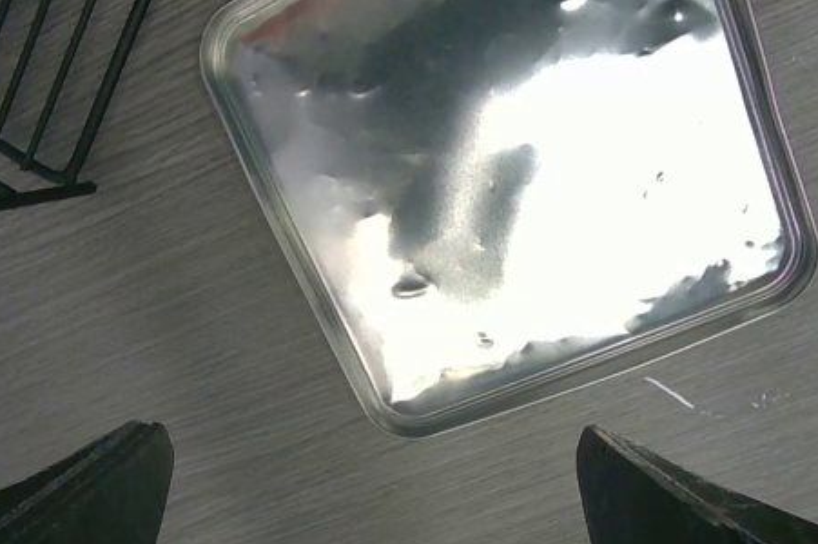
In the direction the fingers point, how far is the silver square tray at x=501, y=118 ahead of the jaws in cm?
Answer:
15.5
Is the silver square tray at x=501, y=118 sitting left or right of the fingertips?
Answer:
right
